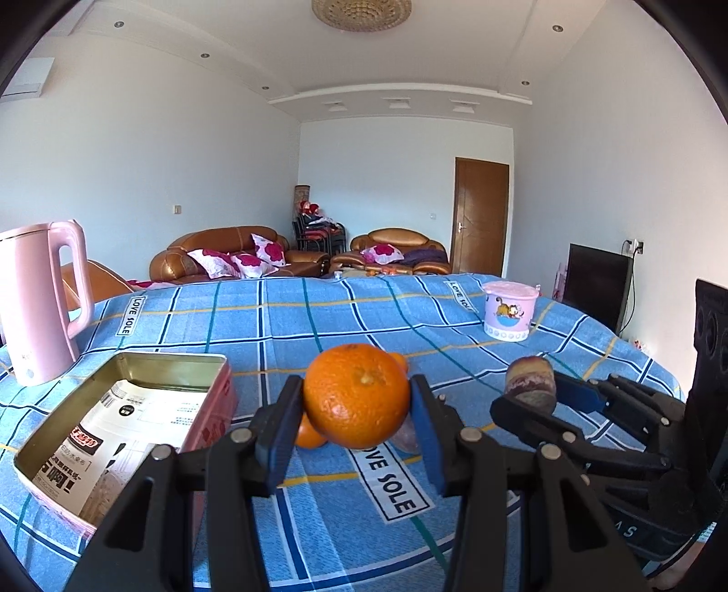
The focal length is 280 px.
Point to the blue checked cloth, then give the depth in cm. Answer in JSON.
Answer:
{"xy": [317, 319], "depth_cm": 42.7}

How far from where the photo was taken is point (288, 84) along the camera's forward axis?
270.8 cm

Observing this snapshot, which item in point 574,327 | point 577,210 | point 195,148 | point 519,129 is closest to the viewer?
point 574,327

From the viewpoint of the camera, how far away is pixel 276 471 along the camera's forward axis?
0.071m

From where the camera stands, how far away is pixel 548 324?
1.376 feet

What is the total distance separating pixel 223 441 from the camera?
72 millimetres

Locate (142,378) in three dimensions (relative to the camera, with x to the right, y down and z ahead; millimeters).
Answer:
(-243, 76, 242)

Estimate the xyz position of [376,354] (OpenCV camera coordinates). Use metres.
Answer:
(0.009, 0.018, 0.114)

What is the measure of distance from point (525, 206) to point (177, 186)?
4361 mm

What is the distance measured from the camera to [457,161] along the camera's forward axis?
3694 mm

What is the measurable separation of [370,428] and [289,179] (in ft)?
15.376

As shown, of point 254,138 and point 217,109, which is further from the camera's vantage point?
point 254,138

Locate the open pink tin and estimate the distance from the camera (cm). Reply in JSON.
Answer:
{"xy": [214, 410], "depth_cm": 18.6}

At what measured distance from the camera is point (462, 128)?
3497 mm

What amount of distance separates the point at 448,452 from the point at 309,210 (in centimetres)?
433.5

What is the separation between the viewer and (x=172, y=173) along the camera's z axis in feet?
6.696

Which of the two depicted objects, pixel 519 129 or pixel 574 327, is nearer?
pixel 574 327

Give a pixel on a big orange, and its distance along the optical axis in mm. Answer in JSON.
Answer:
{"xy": [357, 394], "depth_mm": 100}

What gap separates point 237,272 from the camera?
7.503 feet

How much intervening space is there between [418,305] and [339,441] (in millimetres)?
418
